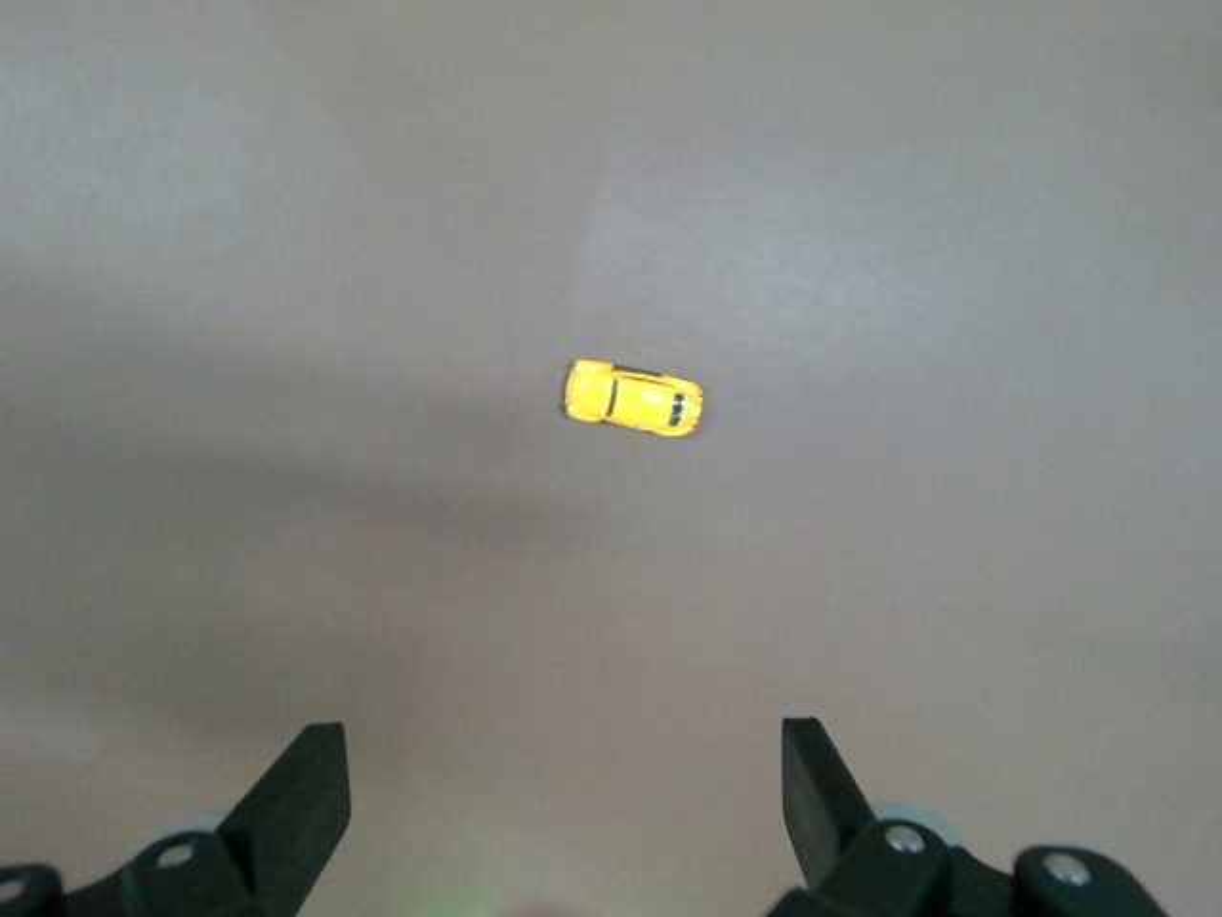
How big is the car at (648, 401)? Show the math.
Actual size ≈ 10.6 cm
Edges: (564, 386), (701, 411)
Size in the image = sqrt((701 - 564)^2 + (411 - 386)^2) = 139 px
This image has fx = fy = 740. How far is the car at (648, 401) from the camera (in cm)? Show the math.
Distance = focal length * actual size / size in the image = 740 * 10.6 / 139 = 56.4 cm
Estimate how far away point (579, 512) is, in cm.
60.8
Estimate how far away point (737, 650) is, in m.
0.62
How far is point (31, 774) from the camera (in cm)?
66.4
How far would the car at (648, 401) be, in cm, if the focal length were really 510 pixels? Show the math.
Distance = focal length * actual size / size in the image = 510 * 10.6 / 139 = 38.9 cm
